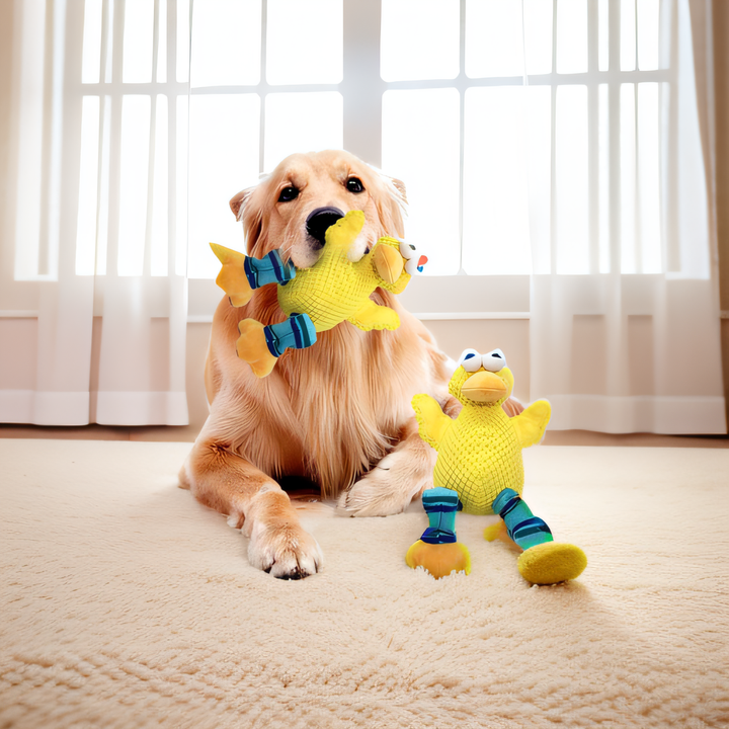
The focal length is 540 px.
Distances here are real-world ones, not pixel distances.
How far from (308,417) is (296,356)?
0.37 feet

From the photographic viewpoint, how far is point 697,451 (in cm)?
182

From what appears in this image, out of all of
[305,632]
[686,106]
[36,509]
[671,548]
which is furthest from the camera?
[686,106]

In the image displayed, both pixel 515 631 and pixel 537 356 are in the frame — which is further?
pixel 537 356

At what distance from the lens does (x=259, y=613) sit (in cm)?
56

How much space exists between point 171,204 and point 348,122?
0.85m

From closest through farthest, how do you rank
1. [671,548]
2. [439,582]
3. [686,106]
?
[439,582] → [671,548] → [686,106]

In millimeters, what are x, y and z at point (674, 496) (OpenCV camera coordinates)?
(646, 275, 1132)

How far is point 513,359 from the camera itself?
7.49 feet

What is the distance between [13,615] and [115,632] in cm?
13

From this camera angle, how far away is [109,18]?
233 centimetres

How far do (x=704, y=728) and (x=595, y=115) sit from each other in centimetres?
229

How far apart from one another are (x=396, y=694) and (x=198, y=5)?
9.54 ft

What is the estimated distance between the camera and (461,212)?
95.0 inches

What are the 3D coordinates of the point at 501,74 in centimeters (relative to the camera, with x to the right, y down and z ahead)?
(60, -128, 239)

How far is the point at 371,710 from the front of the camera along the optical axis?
410 mm

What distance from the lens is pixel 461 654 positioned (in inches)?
19.0

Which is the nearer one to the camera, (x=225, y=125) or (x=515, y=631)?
(x=515, y=631)

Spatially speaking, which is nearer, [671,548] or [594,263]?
[671,548]

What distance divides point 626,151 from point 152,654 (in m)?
2.38

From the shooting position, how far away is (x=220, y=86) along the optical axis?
246 centimetres

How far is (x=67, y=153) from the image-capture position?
93.9 inches

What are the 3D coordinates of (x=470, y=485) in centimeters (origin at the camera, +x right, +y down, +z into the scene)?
(16, 18, 80)
